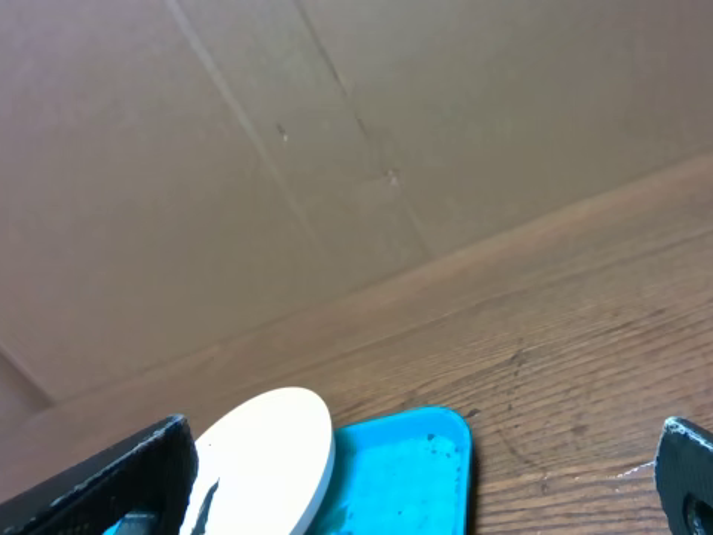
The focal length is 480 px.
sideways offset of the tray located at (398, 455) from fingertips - left 2.0 centimetres
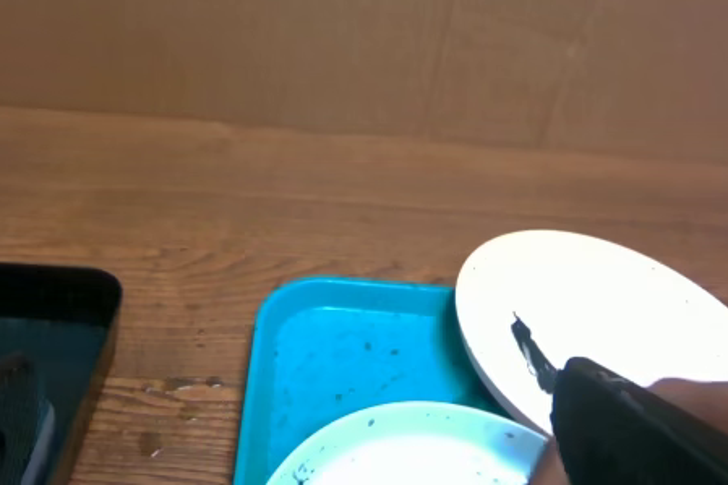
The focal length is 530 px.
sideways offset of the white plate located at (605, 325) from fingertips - right 20.5 centimetres
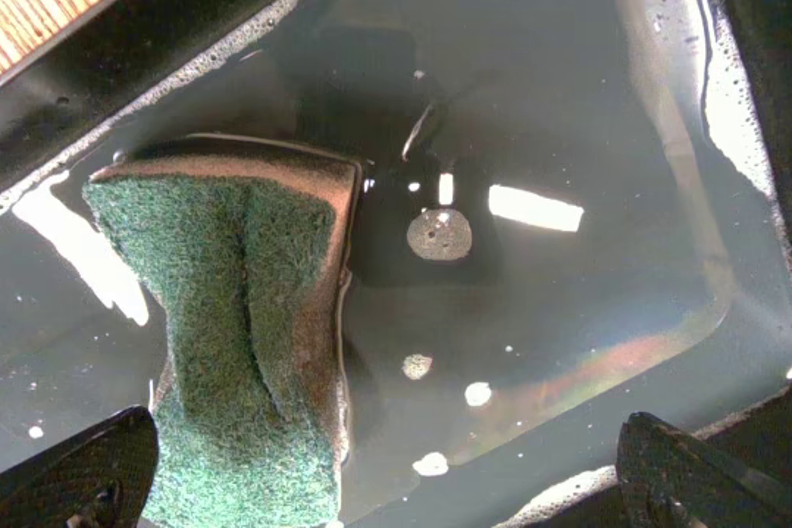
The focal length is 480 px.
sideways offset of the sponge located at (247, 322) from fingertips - left 2.9 centimetres
